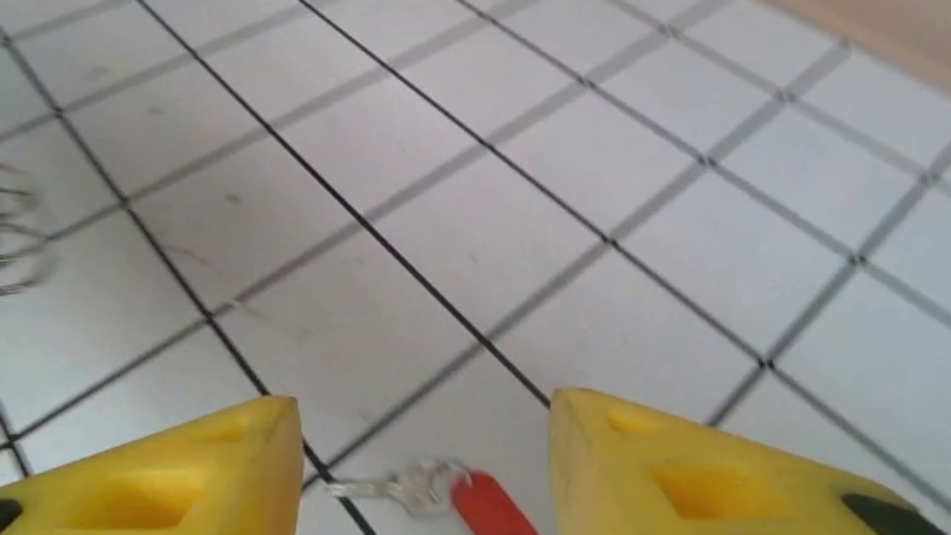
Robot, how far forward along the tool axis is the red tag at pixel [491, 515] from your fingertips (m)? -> 0.126 metres
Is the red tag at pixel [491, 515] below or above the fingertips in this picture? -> Below
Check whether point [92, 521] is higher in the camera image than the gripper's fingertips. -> No
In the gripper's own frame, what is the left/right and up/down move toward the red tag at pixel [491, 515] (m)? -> Right: 0.032 metres, down: 0.183 metres
